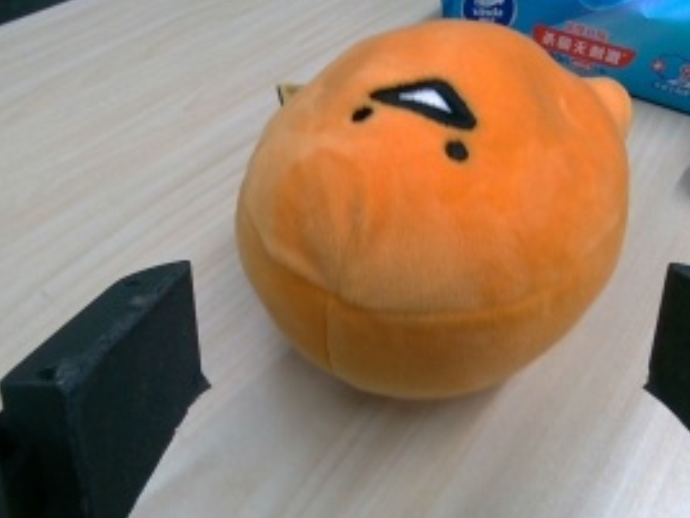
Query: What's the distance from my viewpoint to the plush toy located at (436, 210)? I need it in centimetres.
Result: ~12.5 cm
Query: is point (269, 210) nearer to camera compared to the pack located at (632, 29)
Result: yes
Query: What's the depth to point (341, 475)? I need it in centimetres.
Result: ~18.2 cm
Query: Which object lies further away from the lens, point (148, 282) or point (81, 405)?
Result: point (148, 282)
